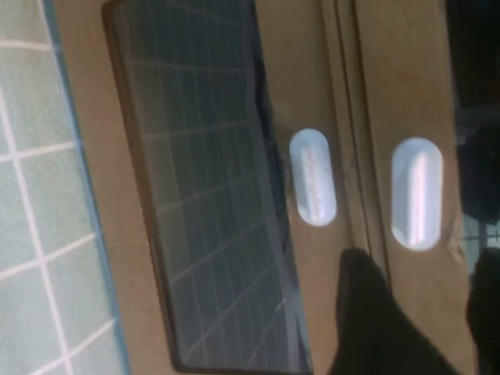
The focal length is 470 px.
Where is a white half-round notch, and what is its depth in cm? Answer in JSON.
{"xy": [417, 159], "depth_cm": 17.6}
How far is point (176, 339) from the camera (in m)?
0.24
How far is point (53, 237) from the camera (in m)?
0.23
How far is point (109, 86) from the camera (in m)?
0.23
